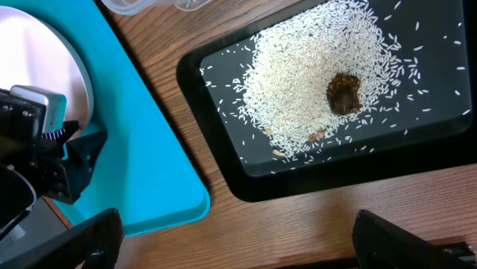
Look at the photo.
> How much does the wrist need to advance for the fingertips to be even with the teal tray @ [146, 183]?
9.5 in
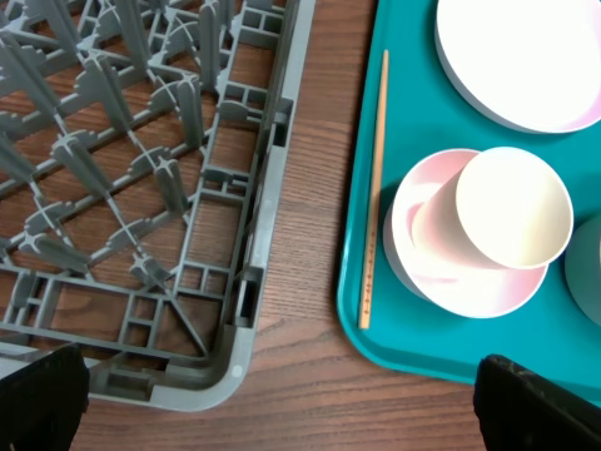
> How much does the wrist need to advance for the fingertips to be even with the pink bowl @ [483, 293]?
6.5 in
